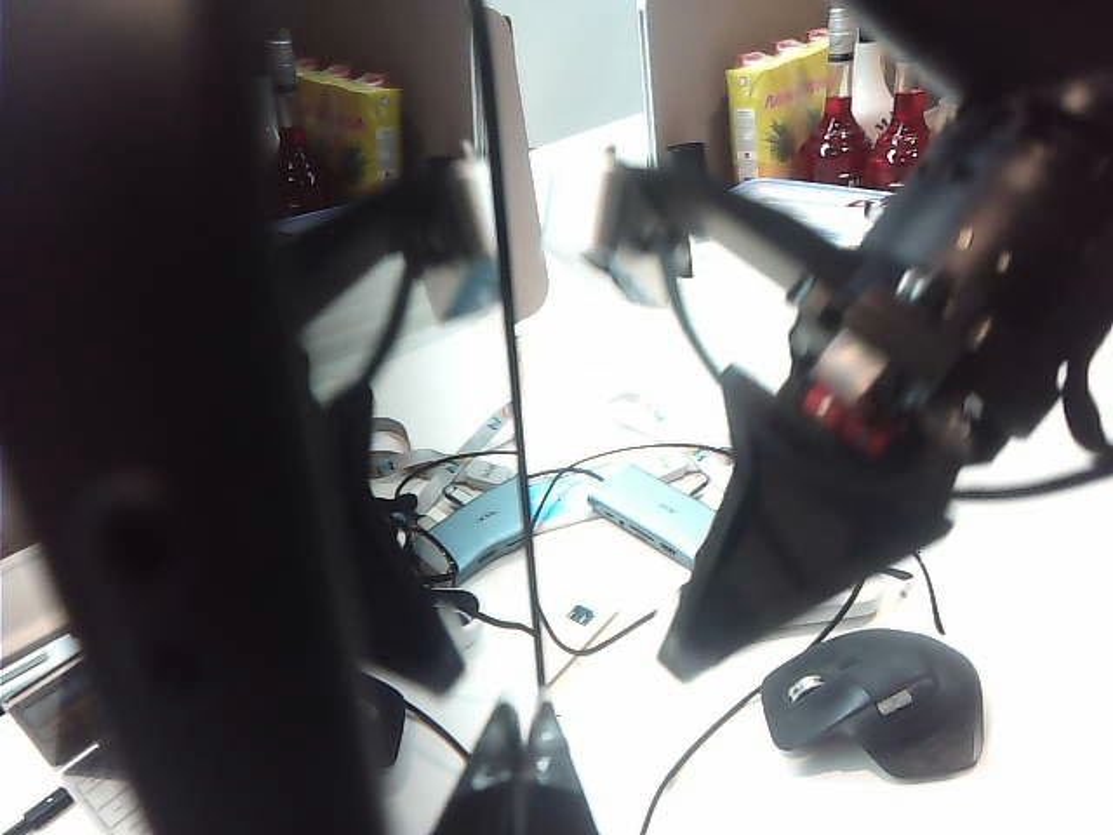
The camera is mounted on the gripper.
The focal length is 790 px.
In reality, the mouse at (894, 691) is 0.068 metres wide.
Measured end to end, the mouse at (894, 691) is approximately 0.115 metres.
